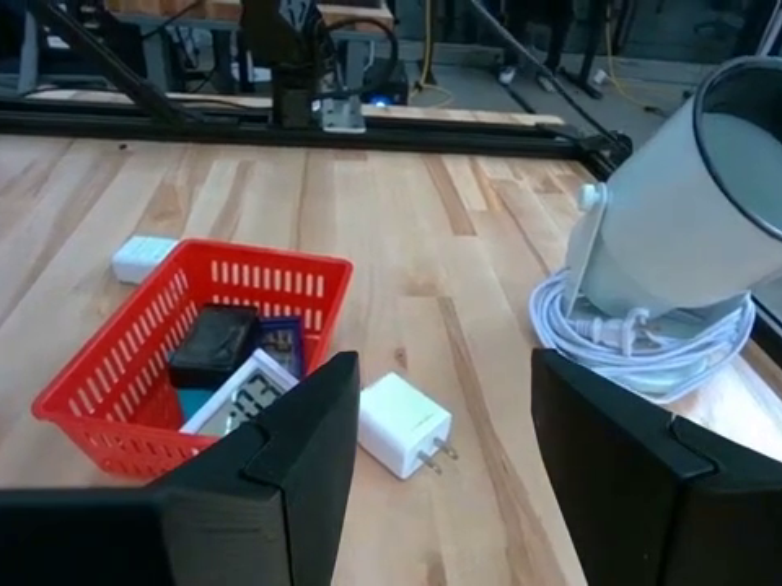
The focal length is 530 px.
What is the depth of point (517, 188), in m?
0.605
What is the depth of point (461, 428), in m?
0.313
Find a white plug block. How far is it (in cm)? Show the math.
Pixel: (403, 422)
Opposite edges: (372, 455), (424, 394)
Span in pixels = √((424 - 372)² + (455 - 394)²) = 80 px
Real span ≈ 4.2 cm
Depth = focal length × real span / span in pixels = 530 × 4.2 / 80 = 27.8 cm
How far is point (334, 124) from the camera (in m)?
0.657
